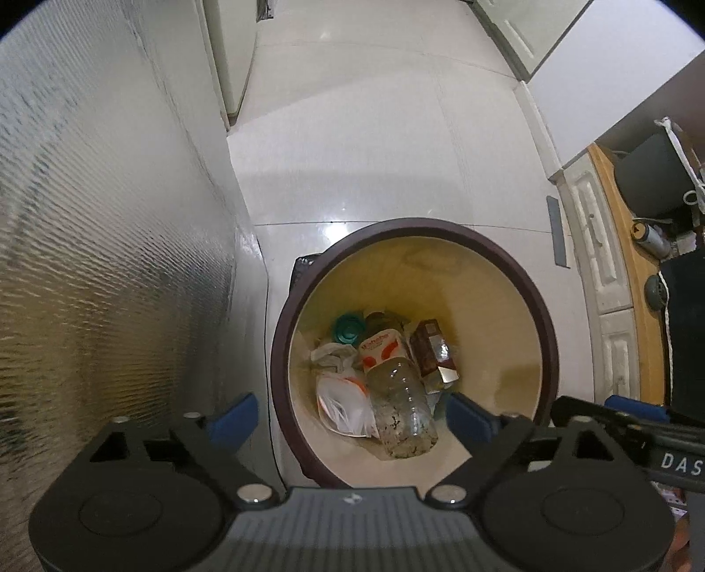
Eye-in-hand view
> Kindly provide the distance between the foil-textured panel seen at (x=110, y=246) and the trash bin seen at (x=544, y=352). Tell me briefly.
Roughly 33.9 cm in a straight line.
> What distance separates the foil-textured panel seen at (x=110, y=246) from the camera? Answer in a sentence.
I'd estimate 13.1 cm.
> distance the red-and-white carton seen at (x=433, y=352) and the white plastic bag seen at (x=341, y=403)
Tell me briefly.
13.5 cm or so.
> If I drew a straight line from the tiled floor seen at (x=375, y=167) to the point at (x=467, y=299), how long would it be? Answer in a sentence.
That's roughly 64.7 cm.
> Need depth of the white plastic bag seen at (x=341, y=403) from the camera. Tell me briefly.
40.8 cm from the camera.
